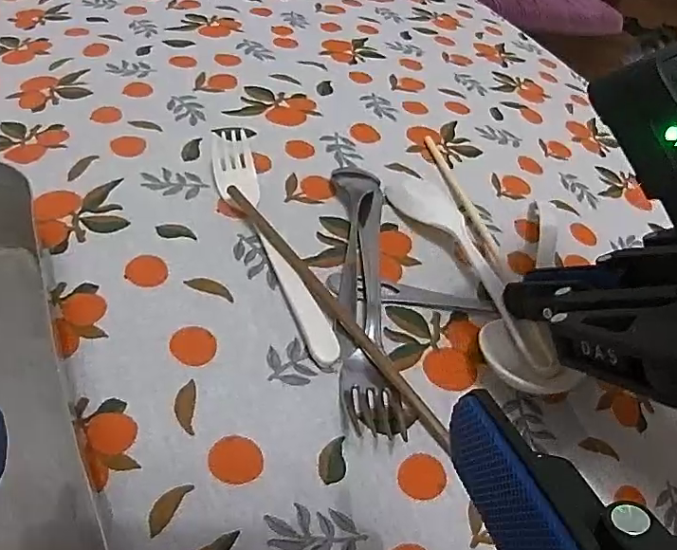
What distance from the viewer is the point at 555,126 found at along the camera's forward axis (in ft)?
1.512

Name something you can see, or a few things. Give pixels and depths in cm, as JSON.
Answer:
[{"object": "metal tray", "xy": [51, 420], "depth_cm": 20.8}, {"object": "orange-print tablecloth", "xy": [231, 41], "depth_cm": 44.9}]

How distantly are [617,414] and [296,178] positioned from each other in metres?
0.227

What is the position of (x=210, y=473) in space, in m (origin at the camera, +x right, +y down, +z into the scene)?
(-0.047, 0.078, 0.214)

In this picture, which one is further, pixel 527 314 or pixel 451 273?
pixel 451 273

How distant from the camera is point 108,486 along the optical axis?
0.653ft

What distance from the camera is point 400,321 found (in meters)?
0.286

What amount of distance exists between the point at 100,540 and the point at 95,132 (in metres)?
0.253

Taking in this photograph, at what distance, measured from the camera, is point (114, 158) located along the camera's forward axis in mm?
322

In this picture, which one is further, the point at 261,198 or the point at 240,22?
the point at 240,22

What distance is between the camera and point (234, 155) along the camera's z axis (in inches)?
13.53

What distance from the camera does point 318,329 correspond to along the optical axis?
26.8 cm

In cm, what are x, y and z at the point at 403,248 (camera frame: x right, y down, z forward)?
(3.6, -1.4, 32.1)

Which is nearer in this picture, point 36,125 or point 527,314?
point 527,314

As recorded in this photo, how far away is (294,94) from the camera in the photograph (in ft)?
1.338

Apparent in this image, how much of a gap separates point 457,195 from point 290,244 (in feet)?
0.399

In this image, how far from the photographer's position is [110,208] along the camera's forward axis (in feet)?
0.971

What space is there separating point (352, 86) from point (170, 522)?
0.341 m
